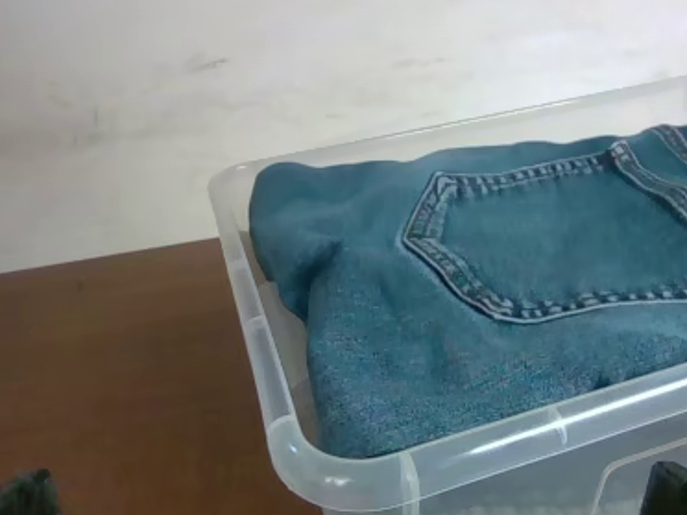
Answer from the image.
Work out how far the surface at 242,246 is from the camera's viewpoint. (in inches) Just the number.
11.5

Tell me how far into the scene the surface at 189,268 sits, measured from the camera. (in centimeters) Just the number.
57.5

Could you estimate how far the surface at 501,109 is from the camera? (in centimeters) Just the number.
60.8

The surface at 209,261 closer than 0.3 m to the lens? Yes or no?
no

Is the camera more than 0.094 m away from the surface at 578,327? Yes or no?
yes

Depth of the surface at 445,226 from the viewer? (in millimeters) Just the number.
311

